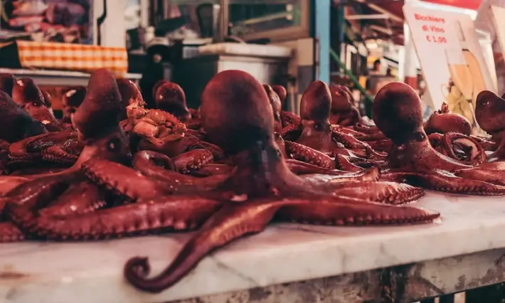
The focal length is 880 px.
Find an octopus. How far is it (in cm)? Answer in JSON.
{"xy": [244, 187], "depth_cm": 138.6}
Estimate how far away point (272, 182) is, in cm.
139.3
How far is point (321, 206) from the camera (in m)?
1.392
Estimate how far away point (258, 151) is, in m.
1.388
